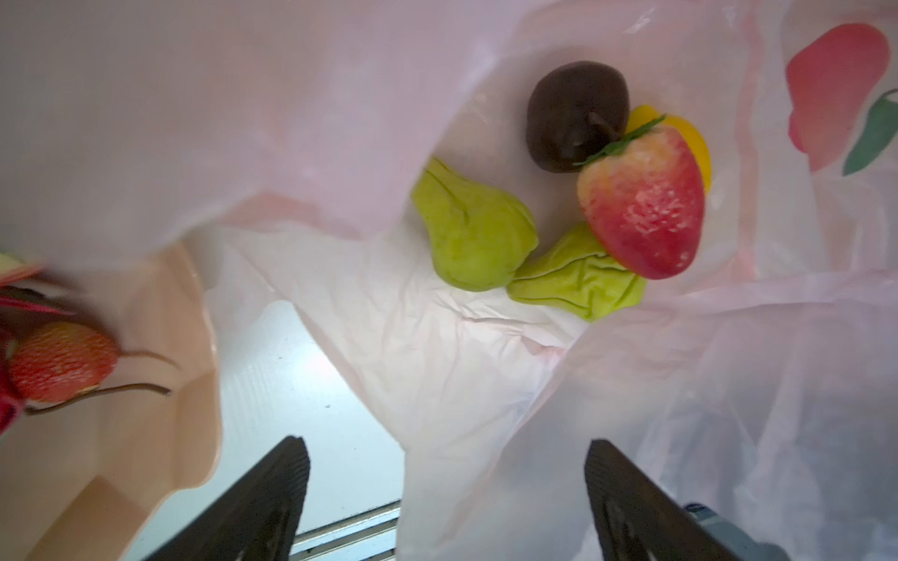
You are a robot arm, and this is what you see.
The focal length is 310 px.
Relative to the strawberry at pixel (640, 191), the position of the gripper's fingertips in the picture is lower.
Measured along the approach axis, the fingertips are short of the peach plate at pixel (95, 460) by 5.6 centimetres.
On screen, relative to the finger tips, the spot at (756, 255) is higher.
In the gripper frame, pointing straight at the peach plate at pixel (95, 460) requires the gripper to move down.
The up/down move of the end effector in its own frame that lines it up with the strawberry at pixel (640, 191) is 5.4 centimetres up.
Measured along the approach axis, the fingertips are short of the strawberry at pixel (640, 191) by 9.4 centimetres.
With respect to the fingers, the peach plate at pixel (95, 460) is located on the left.
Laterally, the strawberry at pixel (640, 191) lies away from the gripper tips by 9.5 centimetres right.
